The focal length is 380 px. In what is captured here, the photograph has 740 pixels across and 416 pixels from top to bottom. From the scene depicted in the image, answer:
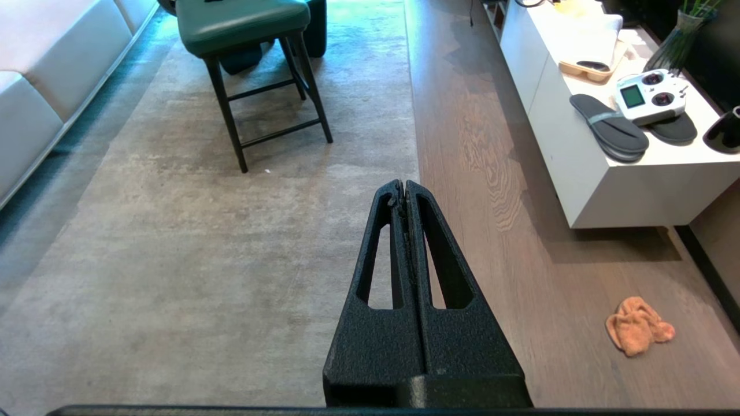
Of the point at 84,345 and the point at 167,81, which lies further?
the point at 167,81

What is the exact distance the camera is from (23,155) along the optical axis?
1.520 meters

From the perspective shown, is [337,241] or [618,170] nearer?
[618,170]

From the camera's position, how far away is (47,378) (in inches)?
45.27

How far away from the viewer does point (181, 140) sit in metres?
1.790

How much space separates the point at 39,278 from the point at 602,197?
6.417 ft

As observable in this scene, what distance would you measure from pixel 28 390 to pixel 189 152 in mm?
1040

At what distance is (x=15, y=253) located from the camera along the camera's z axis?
144.3cm

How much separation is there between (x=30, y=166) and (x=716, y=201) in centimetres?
256.0

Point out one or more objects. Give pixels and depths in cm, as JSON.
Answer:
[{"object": "crumpled orange-yellow cloth", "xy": [637, 325], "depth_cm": 109.8}, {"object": "brown plank floor", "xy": [520, 278], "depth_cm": 125.6}]

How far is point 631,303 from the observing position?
45.23 inches

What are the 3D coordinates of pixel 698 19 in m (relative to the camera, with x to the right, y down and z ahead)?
(0.930, -0.560, 1.047)

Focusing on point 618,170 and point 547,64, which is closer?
point 618,170

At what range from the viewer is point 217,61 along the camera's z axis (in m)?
1.269

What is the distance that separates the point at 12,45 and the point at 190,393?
171.4cm

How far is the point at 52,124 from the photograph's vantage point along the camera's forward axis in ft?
5.377

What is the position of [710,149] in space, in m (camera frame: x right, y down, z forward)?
(0.935, -0.184, 1.012)

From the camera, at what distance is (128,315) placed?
126.0 centimetres
